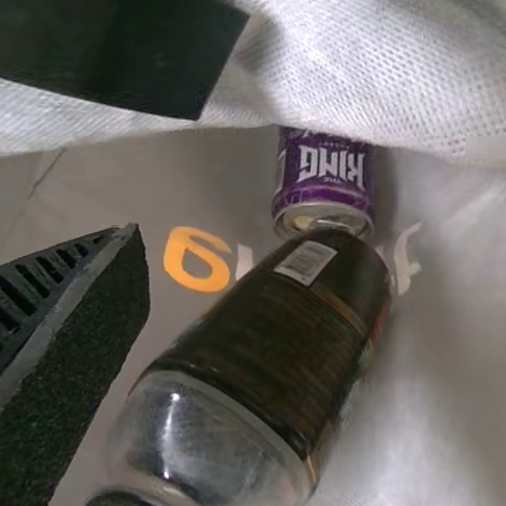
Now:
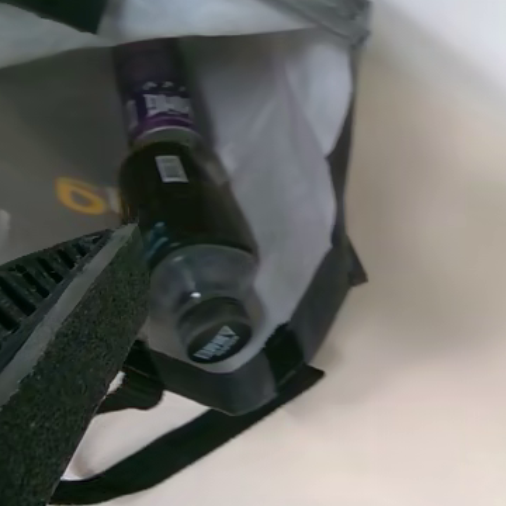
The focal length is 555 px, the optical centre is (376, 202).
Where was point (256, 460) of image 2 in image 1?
out of view
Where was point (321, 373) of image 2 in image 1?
out of view
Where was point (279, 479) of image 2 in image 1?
out of view
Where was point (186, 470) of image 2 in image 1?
out of view
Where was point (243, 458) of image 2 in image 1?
out of view
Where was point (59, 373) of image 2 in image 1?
on the gripper
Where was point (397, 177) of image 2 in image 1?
out of view
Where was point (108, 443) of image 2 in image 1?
out of view
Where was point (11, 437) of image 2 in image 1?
on the gripper
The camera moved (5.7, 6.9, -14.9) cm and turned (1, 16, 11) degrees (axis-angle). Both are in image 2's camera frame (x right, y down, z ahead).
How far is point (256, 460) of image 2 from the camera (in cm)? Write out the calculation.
Same point in image 1: out of view, so can't triangulate
Estimated depth ~ 33.3 cm
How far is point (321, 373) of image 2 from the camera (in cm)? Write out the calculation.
Same point in image 1: out of view, so can't triangulate
Estimated depth ~ 36.3 cm
